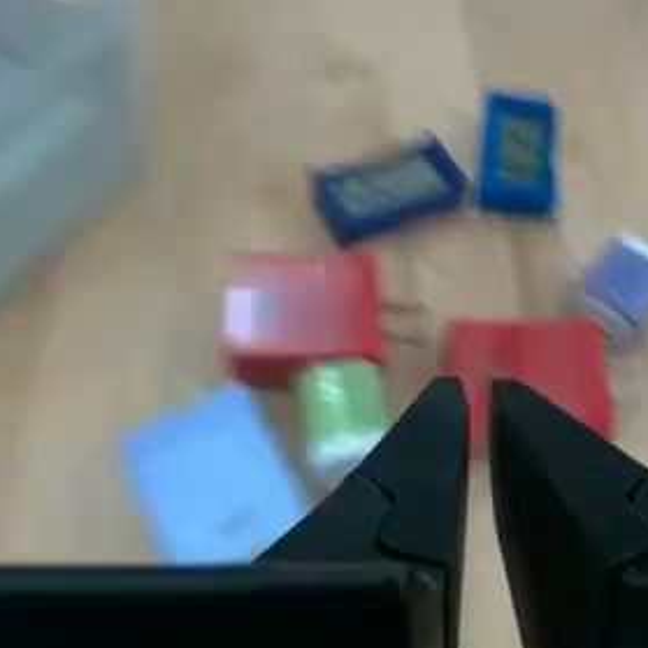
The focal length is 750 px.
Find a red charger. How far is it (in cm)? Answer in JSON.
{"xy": [303, 300], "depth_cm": 27.8}
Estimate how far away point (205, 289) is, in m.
0.314
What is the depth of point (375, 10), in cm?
43.1
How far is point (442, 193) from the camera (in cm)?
33.6
